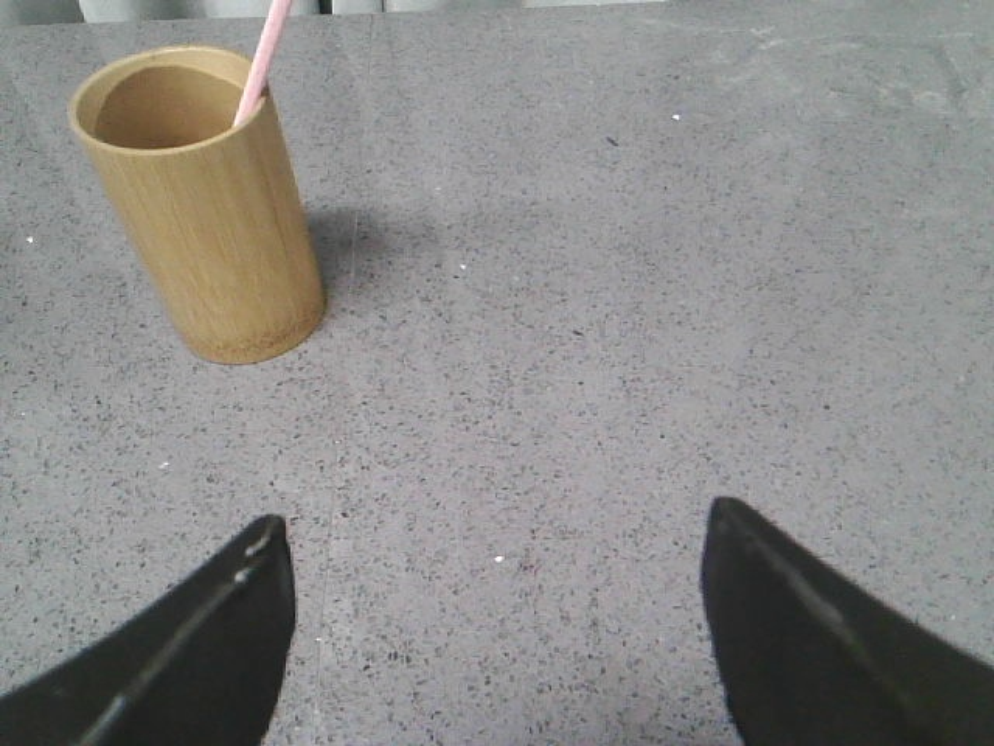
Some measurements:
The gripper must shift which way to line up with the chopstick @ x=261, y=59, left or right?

Left, that's it.

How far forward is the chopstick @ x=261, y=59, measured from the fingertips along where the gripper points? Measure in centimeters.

23 centimeters forward.

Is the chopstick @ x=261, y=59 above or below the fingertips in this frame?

The chopstick @ x=261, y=59 appears above the fingertips in the frame.

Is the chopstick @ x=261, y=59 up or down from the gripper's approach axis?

Move the gripper up.

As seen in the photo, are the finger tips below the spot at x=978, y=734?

No.

